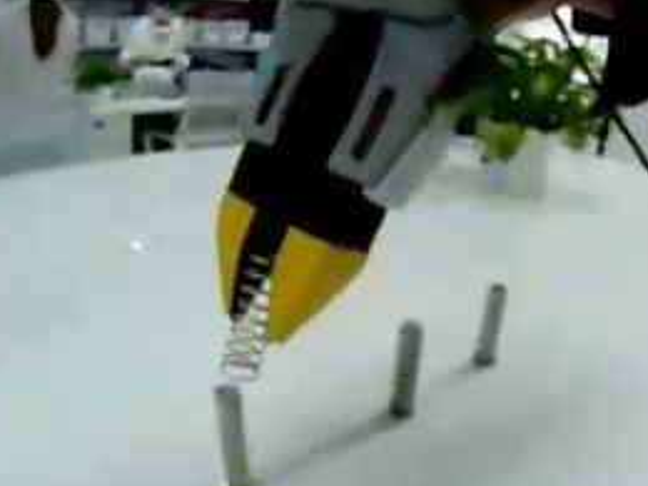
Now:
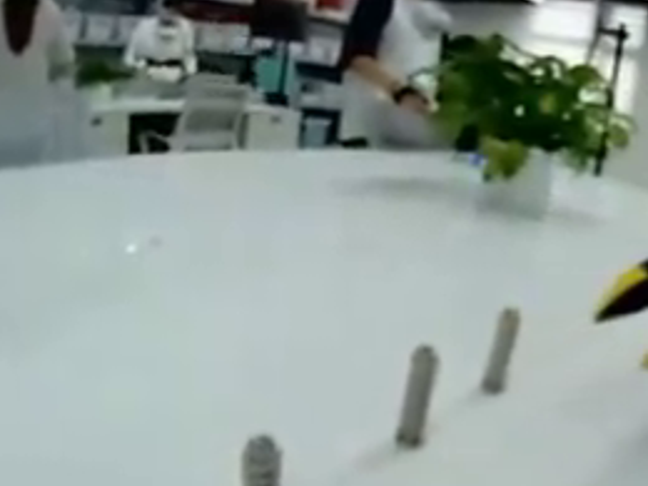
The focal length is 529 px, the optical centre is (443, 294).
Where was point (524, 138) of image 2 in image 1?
[520, 120]
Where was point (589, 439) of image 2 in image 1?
[578, 410]
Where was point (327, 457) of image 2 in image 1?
[320, 432]
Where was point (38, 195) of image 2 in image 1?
[43, 200]
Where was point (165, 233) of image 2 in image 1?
[168, 229]
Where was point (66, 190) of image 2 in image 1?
[70, 193]
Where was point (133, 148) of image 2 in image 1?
[137, 148]
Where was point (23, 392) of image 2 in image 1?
[33, 385]
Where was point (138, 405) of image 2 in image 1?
[141, 391]
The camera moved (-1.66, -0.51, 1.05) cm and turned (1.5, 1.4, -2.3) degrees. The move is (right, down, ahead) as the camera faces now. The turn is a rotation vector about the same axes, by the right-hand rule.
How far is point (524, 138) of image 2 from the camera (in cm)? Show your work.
In image 1: (520, 120)
Lens distortion: too large to triangulate
Depth: about 89.2 cm
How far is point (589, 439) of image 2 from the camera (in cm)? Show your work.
In image 1: (578, 410)
Lens distortion: too large to triangulate
Depth: about 32.2 cm
